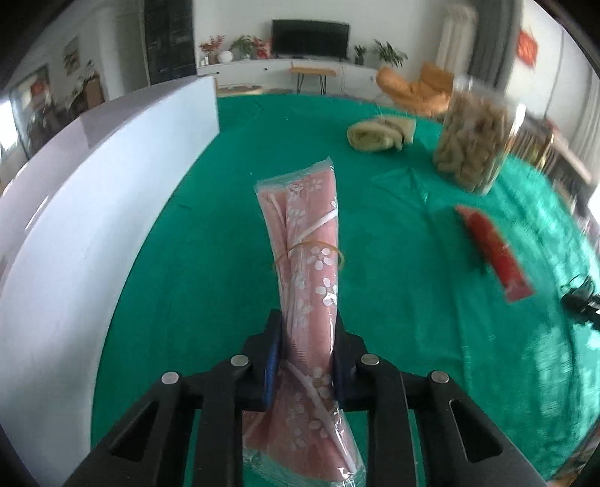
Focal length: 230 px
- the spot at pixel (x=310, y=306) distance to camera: 10 centimeters
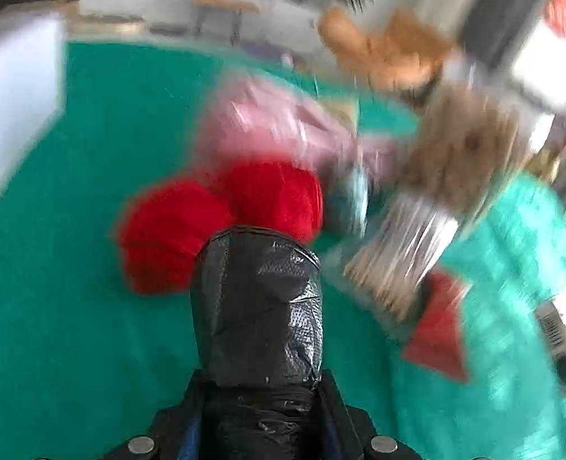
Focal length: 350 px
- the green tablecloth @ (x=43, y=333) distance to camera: 13 centimeters
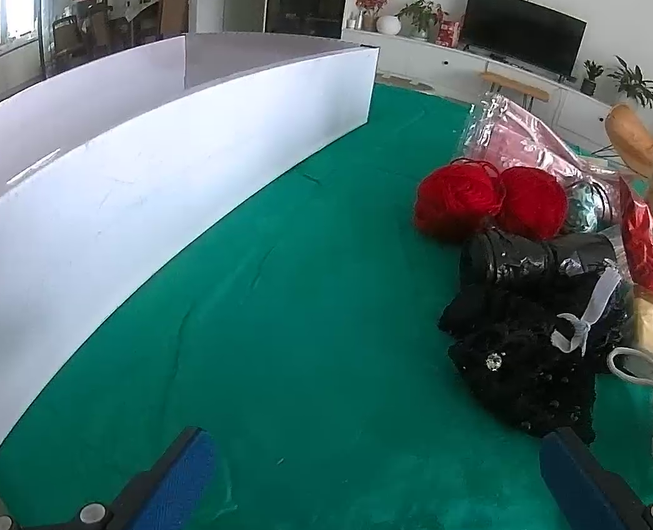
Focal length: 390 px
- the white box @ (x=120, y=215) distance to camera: 20 centimeters
